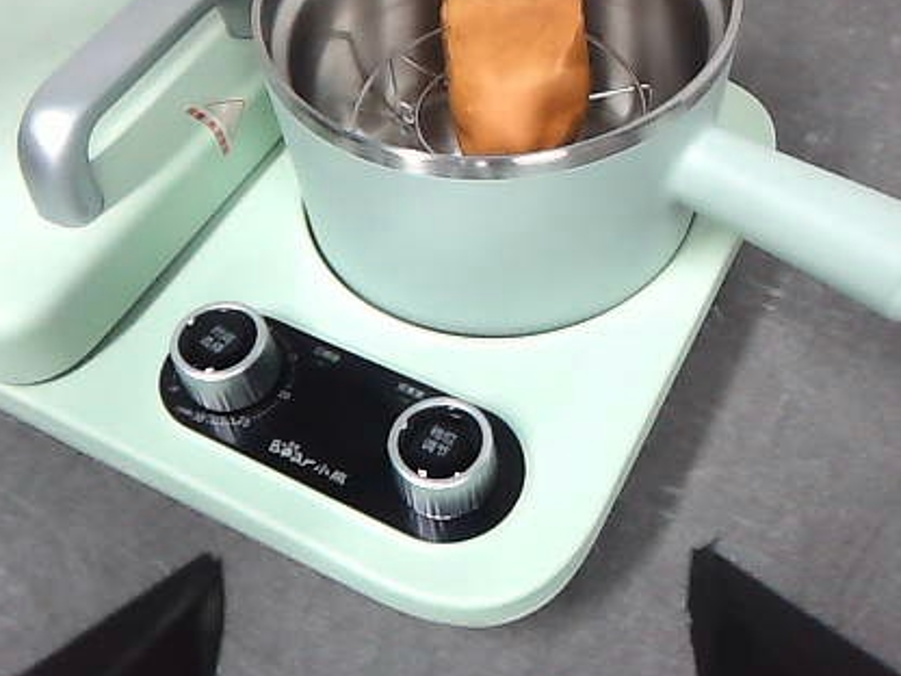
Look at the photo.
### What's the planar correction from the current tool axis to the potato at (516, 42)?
2.0 centimeters to the right / 5.1 centimeters up.

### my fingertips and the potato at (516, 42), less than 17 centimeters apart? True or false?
False.

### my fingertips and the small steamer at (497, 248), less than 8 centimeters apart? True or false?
False.

